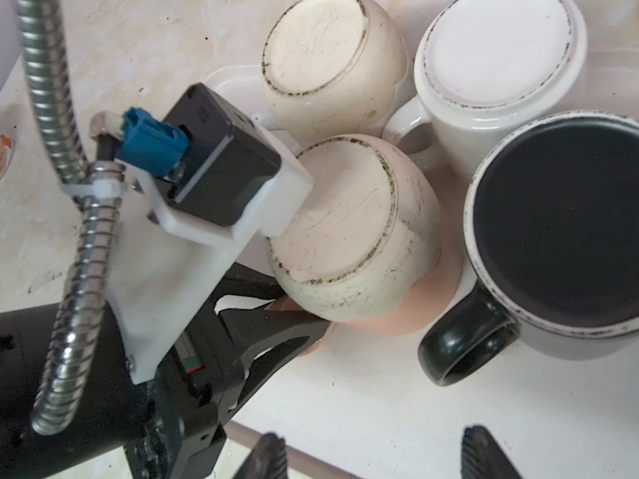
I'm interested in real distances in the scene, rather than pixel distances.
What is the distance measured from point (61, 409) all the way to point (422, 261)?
0.137 m

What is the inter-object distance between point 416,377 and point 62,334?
18.1cm

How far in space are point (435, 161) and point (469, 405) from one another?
0.417 feet

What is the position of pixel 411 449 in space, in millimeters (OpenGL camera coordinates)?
(53, -109, -231)

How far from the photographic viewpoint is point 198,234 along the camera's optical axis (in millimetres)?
136

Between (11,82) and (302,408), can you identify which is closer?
(302,408)

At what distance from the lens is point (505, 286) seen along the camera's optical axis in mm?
141

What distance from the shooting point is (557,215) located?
0.453 feet

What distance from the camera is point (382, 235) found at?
173 mm

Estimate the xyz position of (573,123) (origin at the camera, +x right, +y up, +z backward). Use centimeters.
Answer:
(9.6, 4.1, -14.3)

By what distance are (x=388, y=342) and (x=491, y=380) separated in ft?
0.209

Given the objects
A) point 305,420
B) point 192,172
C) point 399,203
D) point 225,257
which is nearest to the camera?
point 192,172

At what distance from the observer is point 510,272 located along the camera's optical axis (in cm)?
14.1

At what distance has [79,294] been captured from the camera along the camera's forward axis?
116mm

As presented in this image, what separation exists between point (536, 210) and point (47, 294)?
1.471ft

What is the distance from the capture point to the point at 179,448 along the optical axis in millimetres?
156

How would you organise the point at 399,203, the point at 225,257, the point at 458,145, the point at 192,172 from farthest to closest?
the point at 458,145, the point at 399,203, the point at 225,257, the point at 192,172

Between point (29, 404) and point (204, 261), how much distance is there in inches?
2.68

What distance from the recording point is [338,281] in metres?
0.178

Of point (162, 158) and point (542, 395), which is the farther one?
point (542, 395)

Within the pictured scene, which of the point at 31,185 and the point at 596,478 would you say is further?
the point at 31,185

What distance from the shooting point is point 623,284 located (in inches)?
4.81

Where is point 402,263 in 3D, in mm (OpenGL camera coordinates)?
(37, -10, -179)
